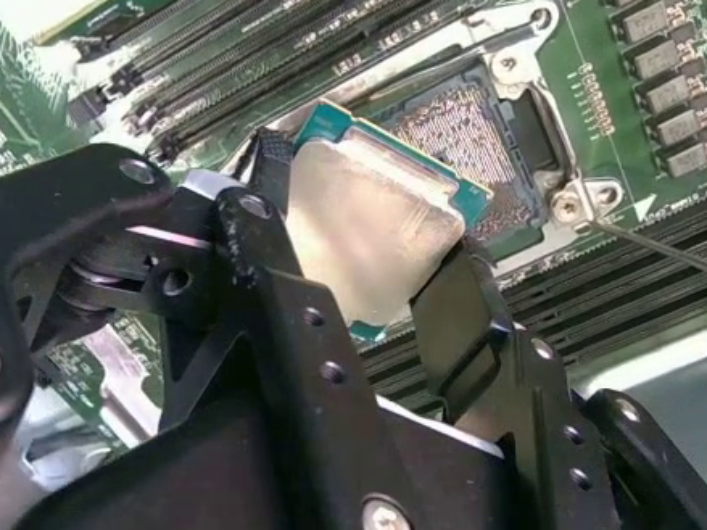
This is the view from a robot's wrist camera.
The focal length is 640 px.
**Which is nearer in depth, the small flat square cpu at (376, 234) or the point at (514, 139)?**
small flat square cpu at (376, 234)

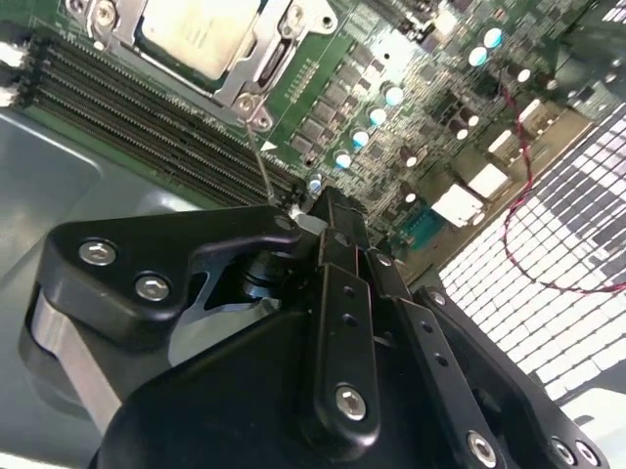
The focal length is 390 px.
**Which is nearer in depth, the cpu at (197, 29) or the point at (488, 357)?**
point at (488, 357)

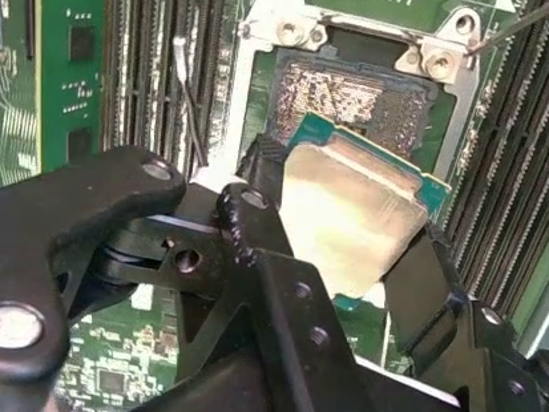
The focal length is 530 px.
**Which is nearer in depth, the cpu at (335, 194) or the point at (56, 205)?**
point at (56, 205)

